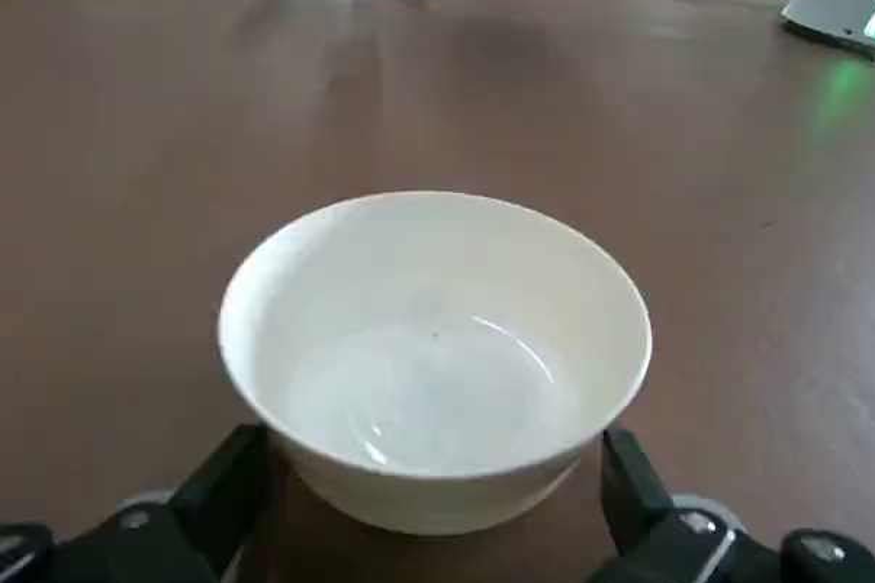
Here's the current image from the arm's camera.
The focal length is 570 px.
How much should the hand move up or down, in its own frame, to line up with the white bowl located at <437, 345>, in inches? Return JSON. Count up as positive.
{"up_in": 0.5}

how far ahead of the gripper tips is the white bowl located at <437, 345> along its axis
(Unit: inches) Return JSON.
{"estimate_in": 1.5}

